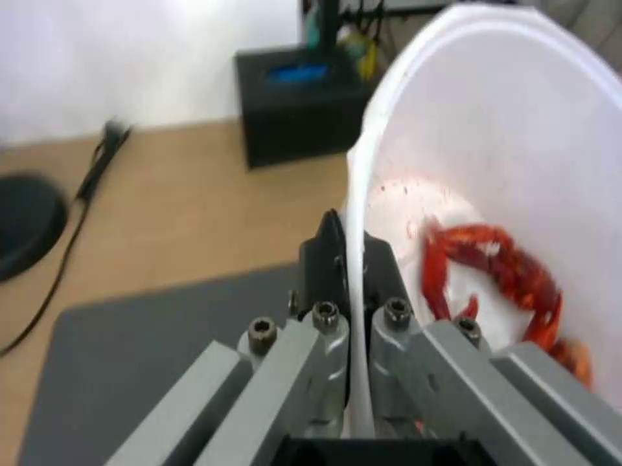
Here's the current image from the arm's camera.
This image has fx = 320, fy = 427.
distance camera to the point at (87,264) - 42.4 centimeters
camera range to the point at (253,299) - 39.8 centimeters
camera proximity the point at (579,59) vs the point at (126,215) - the point at (579,59)
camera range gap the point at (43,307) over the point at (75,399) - 5.2 centimeters
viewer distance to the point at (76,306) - 38.7 centimeters
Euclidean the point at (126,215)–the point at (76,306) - 12.2 centimeters
